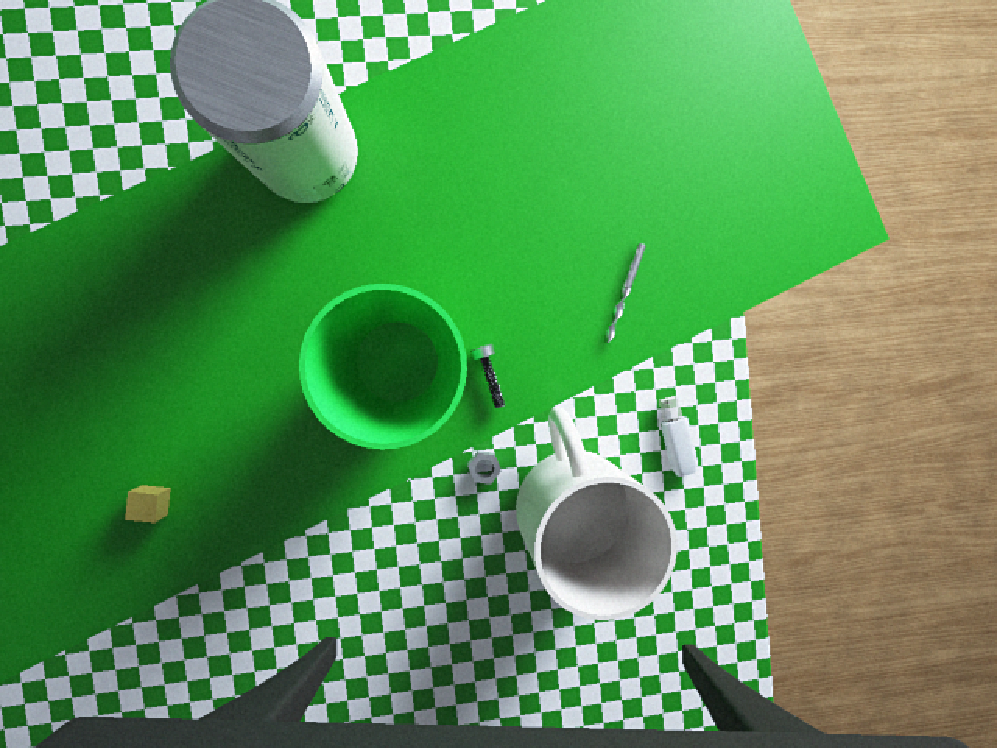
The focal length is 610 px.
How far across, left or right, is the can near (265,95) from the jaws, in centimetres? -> 10.8 left
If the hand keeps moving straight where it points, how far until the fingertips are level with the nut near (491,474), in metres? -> 0.233
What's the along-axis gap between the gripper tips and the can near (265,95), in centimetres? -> 9.9
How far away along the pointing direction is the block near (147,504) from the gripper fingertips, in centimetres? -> 20.0
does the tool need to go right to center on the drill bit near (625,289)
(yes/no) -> yes
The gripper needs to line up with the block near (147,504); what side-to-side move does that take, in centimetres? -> 22.3 left
